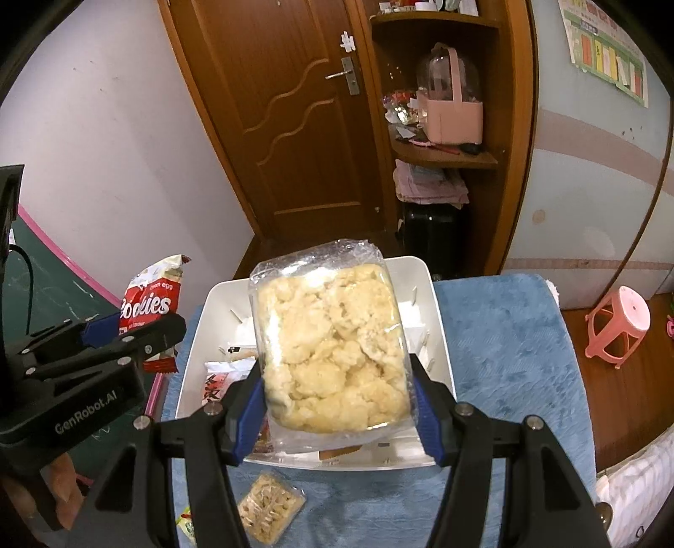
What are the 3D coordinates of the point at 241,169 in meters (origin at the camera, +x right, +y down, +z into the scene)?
(-0.545, -0.683, 1.270)

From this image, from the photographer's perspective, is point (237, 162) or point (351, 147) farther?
point (237, 162)

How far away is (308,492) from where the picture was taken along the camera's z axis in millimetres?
238

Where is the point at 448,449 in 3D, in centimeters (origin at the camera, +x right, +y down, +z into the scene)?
(3.1, 4.5, 5.8)

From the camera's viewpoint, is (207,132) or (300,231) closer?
(207,132)

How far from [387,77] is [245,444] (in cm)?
122.3

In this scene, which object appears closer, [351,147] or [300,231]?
[351,147]

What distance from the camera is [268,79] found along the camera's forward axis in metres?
0.860

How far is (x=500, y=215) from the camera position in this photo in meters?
0.604

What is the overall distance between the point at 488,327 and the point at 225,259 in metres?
1.322

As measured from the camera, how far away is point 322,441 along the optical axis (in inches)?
3.62

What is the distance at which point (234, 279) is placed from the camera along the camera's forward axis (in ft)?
4.618

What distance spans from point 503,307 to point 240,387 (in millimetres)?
378

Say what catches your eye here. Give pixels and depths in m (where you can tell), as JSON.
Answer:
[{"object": "pink stool", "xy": [619, 329]}, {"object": "bin", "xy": [429, 296], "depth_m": 0.291}, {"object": "blue cloth", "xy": [506, 358], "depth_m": 0.285}]

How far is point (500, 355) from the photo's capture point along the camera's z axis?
0.292 metres

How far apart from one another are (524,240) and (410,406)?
0.850m

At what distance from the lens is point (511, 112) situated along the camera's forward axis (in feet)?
1.261

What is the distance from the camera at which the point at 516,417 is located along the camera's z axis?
23.4 cm
